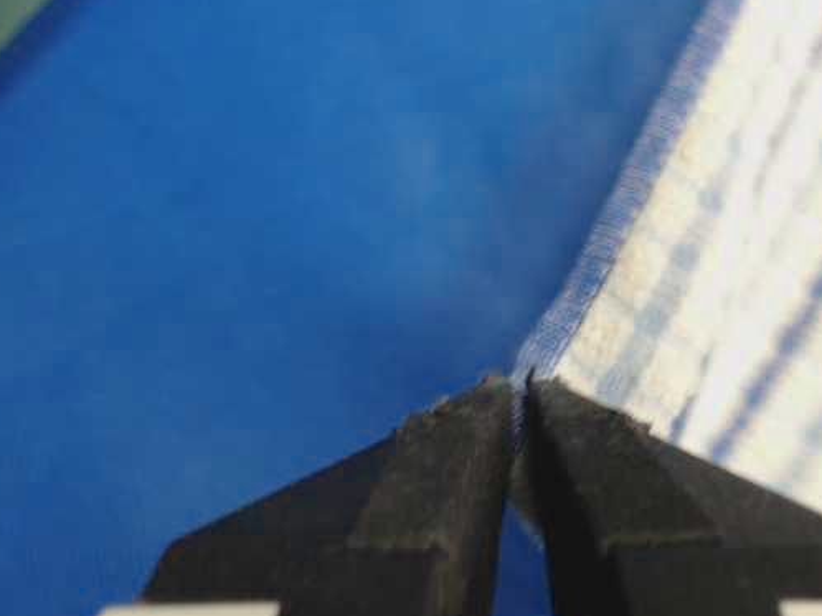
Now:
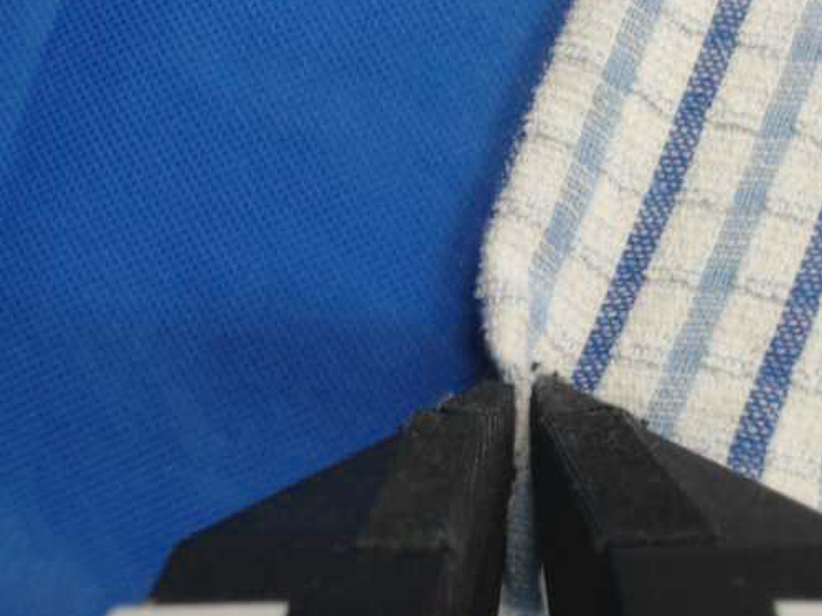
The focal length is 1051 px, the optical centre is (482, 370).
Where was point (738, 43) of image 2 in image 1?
out of view
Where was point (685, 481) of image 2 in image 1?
on the gripper
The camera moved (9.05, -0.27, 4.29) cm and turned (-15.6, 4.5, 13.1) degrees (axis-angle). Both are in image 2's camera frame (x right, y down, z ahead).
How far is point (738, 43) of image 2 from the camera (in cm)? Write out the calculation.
Same point in image 1: out of view, so can't triangulate
Depth ≈ 17.2 cm
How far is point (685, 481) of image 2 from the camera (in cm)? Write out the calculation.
Same point in image 1: it moves with the camera, so can't triangulate
Depth ≈ 9.7 cm
